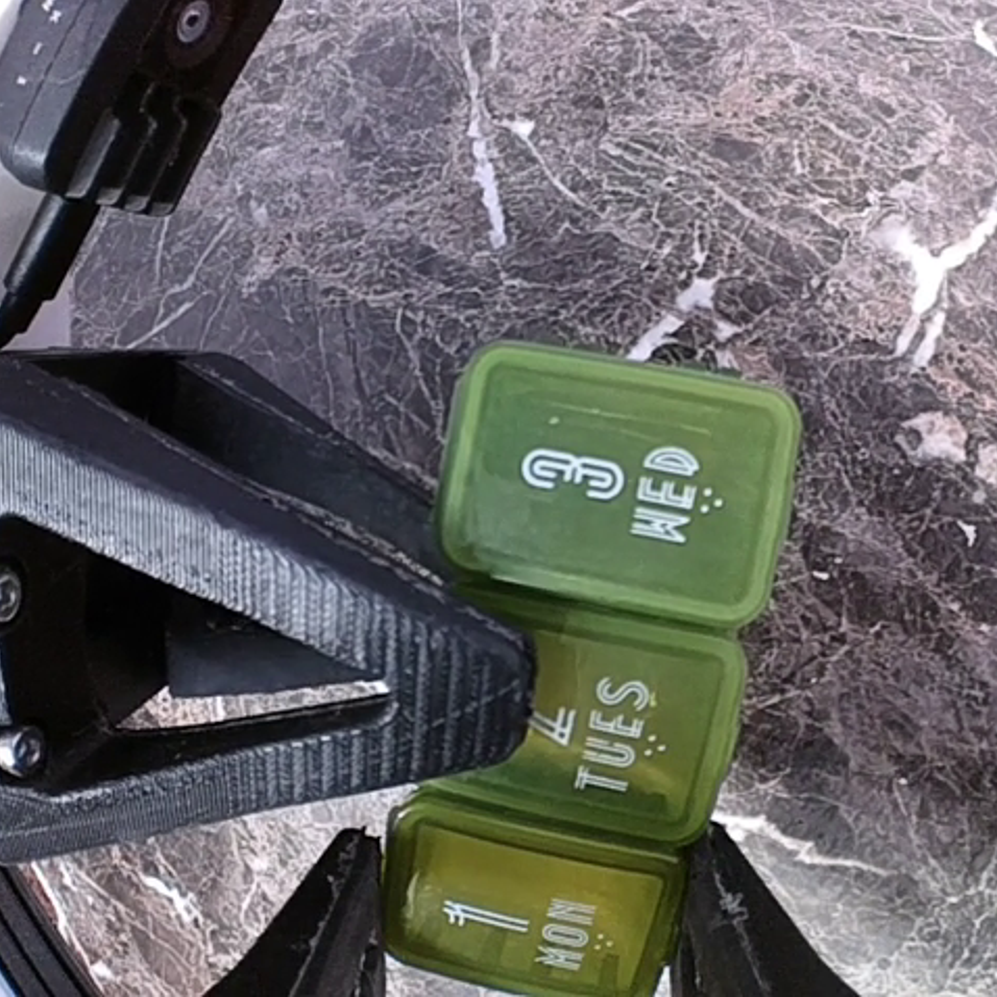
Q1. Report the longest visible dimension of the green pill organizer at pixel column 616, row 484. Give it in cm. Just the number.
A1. 4.0

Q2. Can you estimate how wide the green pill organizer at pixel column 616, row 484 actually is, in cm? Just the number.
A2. 2.8

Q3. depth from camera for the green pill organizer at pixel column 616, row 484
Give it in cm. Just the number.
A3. 8.0

